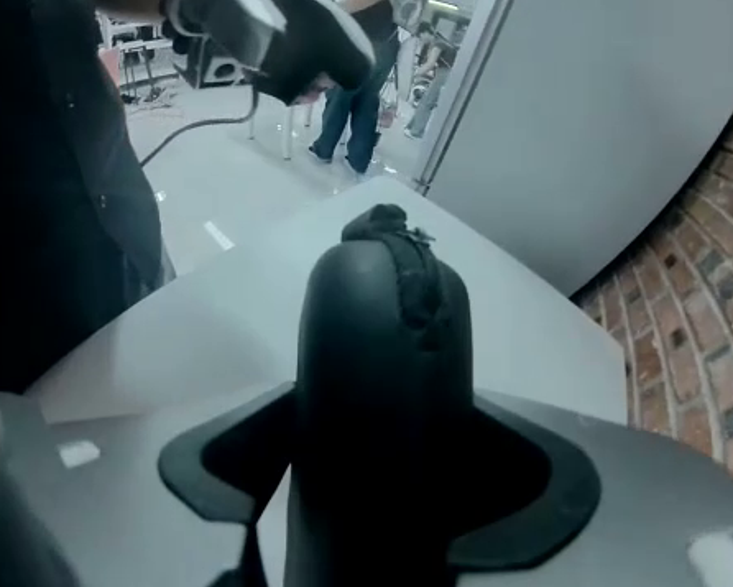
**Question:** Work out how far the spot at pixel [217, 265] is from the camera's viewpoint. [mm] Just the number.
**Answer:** 262

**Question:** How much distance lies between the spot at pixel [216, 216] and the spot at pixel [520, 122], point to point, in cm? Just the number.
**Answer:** 150.6

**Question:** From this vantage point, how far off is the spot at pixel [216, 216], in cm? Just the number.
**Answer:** 128.6

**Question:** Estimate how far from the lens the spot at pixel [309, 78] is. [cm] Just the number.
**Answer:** 13.4

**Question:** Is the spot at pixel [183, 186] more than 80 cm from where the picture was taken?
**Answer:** Yes

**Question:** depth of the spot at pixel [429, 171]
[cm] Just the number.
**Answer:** 58.2

